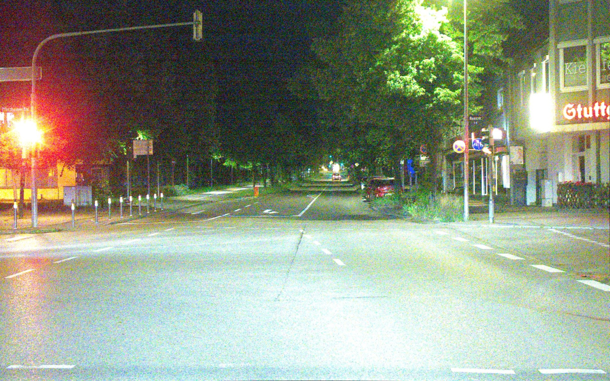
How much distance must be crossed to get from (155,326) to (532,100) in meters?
40.9

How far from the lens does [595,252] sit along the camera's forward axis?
877 inches

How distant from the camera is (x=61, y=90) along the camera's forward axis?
2288 inches

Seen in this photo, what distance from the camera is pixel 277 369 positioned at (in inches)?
335

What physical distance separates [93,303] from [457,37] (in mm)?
29974

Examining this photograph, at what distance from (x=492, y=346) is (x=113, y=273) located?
26.9ft

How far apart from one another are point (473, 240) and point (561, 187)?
22.3 meters

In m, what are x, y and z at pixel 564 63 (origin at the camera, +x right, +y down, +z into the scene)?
(9.71, -4.54, 40.43)

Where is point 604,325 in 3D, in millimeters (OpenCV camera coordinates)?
(3130, 1433, 11295)

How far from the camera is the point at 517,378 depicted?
8.31 m

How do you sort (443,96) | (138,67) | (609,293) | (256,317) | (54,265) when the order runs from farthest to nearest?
(138,67) > (443,96) > (54,265) > (609,293) > (256,317)

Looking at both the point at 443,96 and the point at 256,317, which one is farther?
the point at 443,96

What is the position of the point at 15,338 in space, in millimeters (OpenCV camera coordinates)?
(-2712, 1421, 10271)

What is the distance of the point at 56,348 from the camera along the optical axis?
9522mm

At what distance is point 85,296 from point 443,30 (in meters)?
26.6

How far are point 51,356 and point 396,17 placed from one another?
32092 millimetres

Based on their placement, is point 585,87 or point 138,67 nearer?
point 585,87

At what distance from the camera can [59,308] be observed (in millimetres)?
12386

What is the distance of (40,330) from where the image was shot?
10.7 metres

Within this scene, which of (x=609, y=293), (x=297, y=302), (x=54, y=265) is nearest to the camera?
(x=297, y=302)

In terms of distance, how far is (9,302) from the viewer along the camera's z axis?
1292 cm

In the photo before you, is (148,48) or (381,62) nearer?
(381,62)

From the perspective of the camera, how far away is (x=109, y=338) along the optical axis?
397 inches
